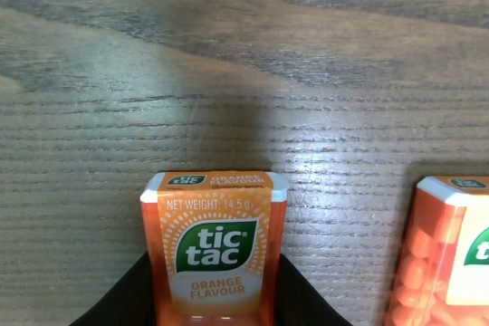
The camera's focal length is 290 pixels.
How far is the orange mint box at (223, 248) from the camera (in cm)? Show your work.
Real span ≈ 3.4 cm
Opposite edges: (148, 248), (280, 248)
Span in pixels = 280 - 148 = 132 px
Distance from the camera = focal length * real span / span in pixels = 290 * 3.4 / 132 = 7.5 cm
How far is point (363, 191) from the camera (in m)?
0.091
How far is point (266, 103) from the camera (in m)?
0.082
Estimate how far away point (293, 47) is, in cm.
7.9
